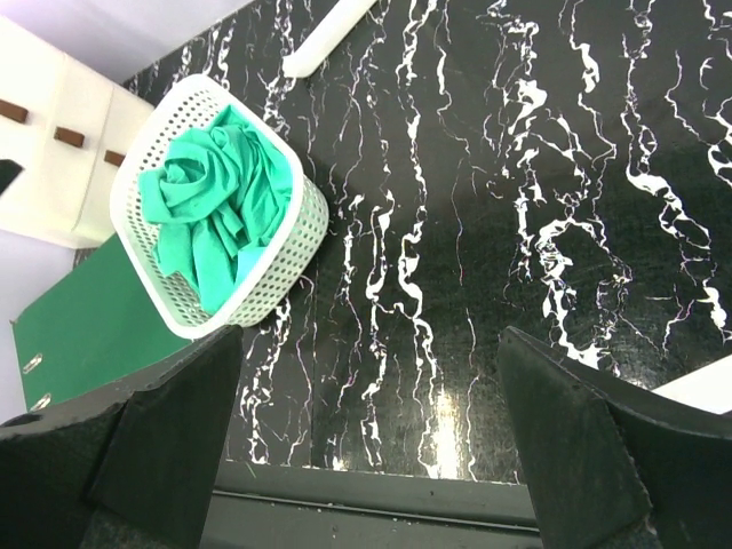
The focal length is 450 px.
In camera coordinates, point (89,224) has a depth of 0.719 m.
As the crow flies, point (360,370) to point (372,379) is 0.017 m.
From the camera's viewpoint, the closer of point (583,132) and point (360,370) is point (583,132).
Between point (335,390) and point (625,93), the distance is 0.386 m.
From the lens, point (625,93) is about 0.382 m away.
The straight-line distance between point (89,224) and point (498,283) is 0.658 m.
